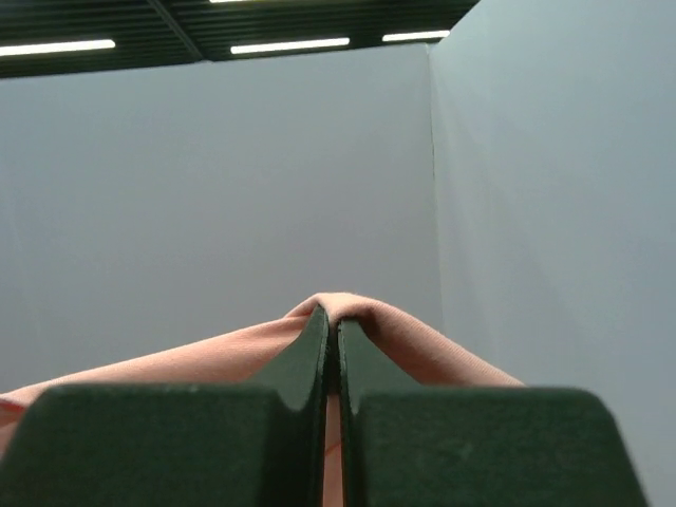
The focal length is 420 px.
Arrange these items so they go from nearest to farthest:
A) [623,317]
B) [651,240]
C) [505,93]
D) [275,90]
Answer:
[651,240] < [623,317] < [505,93] < [275,90]

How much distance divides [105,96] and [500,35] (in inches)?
26.30

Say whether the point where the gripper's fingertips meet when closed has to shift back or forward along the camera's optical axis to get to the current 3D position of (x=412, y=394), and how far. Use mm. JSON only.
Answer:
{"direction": "back", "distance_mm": 116}

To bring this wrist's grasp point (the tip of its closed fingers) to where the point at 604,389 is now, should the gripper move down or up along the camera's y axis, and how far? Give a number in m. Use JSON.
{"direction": "down", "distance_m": 0.108}

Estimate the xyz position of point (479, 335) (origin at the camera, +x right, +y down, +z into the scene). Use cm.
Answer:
(23.2, 12.8, 68.4)

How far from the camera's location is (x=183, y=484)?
29 mm

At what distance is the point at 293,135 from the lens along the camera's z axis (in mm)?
779

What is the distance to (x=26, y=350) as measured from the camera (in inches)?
32.36

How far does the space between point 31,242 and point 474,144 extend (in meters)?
0.82

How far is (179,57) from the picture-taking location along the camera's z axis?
3.16 metres

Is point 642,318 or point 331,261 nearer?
point 642,318

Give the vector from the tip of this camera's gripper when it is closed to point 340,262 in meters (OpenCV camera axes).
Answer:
(0.006, -0.011, 0.681)

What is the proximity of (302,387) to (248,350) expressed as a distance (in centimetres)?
6.7

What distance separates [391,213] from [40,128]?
668 millimetres

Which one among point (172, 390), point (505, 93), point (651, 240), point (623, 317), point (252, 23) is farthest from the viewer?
point (252, 23)

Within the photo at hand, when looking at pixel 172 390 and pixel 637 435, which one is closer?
pixel 172 390

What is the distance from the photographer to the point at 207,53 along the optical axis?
315.9 cm

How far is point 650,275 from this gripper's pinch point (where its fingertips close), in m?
0.31

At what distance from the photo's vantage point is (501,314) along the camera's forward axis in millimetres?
597

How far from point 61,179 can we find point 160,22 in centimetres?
262.6

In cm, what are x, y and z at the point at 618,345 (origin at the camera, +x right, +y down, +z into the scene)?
(25.5, 8.0, 37.4)

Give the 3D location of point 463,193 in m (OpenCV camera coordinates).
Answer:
(0.205, -0.106, 0.680)

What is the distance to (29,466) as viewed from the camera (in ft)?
0.10

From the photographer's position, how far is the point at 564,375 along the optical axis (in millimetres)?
461

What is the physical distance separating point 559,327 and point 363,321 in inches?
16.01

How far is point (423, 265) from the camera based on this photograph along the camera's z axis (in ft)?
2.77

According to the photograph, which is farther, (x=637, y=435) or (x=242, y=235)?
(x=242, y=235)
